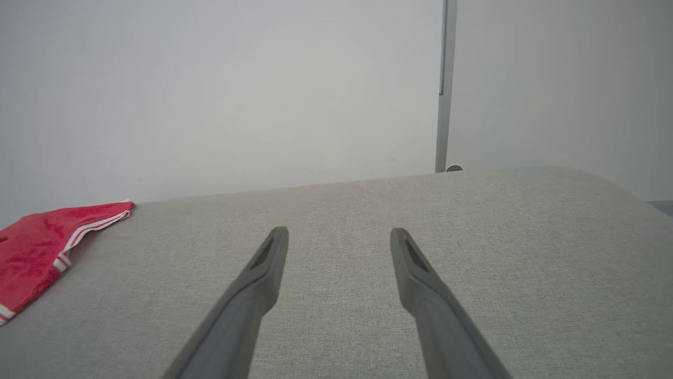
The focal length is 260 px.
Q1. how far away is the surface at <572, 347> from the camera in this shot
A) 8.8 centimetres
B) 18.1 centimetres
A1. B

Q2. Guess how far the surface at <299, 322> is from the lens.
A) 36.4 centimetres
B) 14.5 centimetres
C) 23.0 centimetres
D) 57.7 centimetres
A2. C

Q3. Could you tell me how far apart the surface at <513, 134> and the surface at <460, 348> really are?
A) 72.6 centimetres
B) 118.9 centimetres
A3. A

